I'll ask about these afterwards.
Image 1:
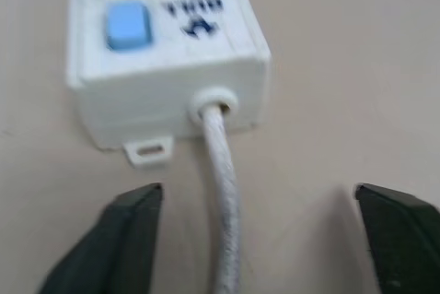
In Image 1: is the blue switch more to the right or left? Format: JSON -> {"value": "left"}
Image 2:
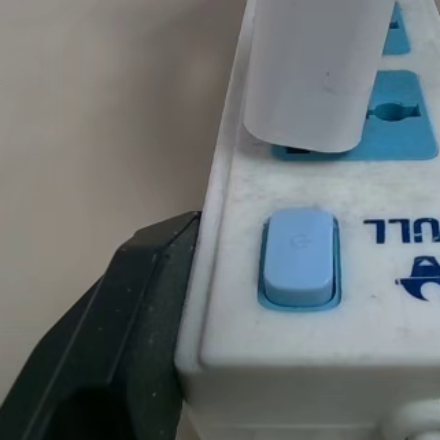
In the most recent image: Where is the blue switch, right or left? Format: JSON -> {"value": "right"}
